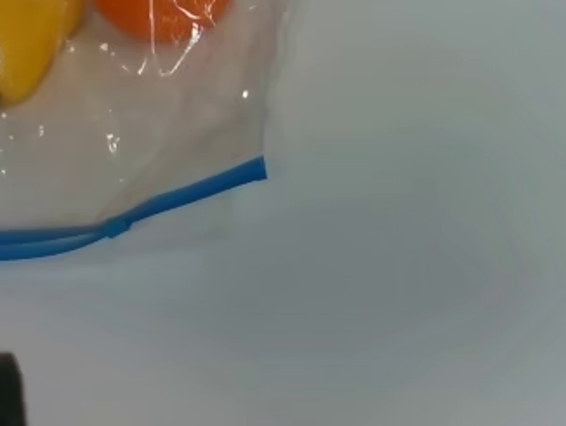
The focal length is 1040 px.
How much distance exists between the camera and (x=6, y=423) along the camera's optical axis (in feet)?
0.39

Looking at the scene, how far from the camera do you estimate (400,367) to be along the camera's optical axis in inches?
15.05

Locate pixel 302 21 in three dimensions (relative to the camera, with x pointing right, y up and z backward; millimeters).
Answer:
(9, 92, -503)

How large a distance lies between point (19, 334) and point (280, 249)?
4.09 inches

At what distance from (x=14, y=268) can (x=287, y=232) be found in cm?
11.0

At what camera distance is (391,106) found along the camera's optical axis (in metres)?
0.46

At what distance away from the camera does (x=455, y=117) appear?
0.45 m

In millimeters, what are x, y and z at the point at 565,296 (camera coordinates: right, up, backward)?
(107, -32, -392)

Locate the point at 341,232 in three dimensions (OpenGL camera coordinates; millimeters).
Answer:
(24, -8, -424)

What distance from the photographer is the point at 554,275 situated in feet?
1.30

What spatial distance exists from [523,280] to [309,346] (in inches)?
3.37

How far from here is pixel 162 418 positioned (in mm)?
383

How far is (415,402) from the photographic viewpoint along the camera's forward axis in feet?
1.22

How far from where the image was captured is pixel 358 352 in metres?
0.39

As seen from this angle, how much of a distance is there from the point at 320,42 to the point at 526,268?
15.7 cm

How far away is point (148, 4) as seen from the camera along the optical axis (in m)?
0.49

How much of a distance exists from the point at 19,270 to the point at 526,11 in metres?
0.26
